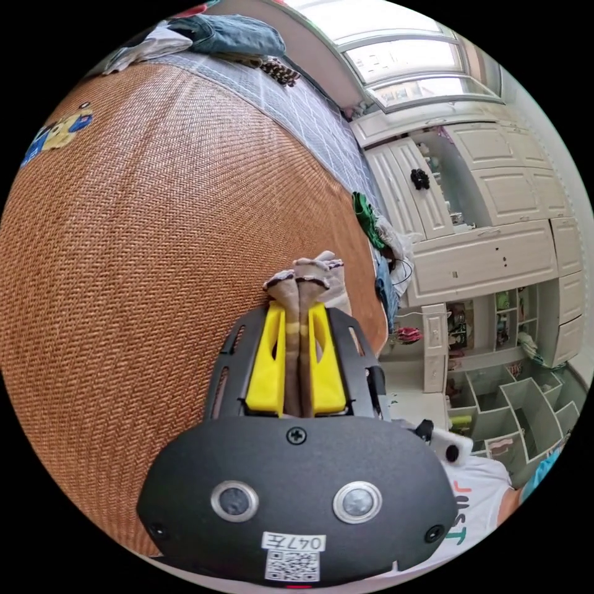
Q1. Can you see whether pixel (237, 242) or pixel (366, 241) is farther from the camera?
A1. pixel (366, 241)

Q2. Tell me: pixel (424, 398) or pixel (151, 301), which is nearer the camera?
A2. pixel (151, 301)

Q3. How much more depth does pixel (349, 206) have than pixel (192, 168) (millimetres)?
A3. 656

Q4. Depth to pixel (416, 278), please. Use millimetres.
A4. 1691

